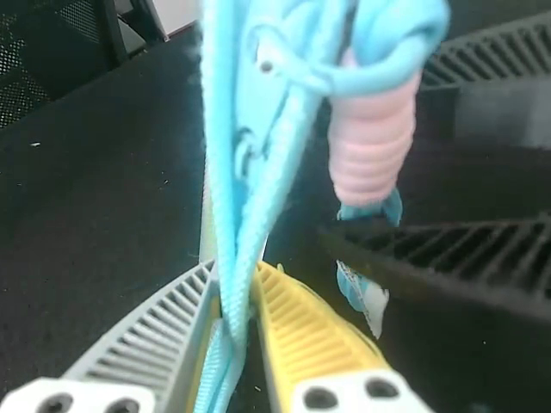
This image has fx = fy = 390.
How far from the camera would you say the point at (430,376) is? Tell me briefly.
Around 0.214 meters.
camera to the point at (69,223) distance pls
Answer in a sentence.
The camera is 0.323 meters from the point at (69,223).
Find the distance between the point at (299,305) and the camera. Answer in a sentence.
That's 0.101 meters.
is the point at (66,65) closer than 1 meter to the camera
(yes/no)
Yes
